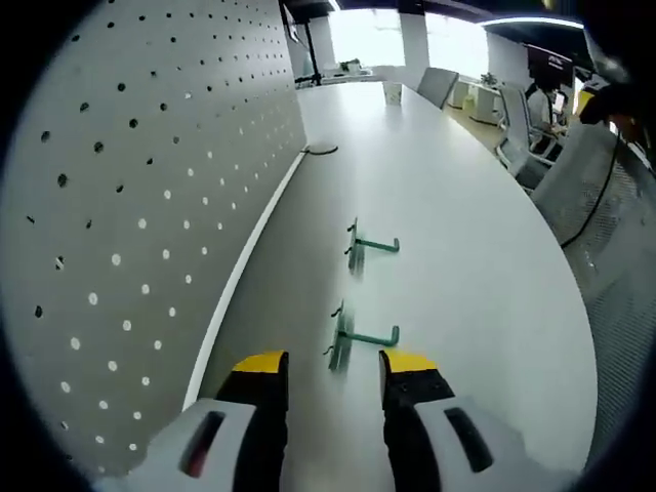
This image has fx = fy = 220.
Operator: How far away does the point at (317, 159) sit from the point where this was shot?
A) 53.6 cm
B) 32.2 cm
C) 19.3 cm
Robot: B
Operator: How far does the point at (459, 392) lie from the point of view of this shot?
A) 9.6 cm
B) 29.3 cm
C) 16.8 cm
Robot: A
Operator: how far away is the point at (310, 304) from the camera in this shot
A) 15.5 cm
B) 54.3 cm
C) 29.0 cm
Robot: A
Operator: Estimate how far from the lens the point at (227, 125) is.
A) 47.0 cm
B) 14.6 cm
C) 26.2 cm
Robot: B
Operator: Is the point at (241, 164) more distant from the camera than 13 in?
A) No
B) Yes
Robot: A
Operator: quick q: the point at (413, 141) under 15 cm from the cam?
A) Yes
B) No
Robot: B
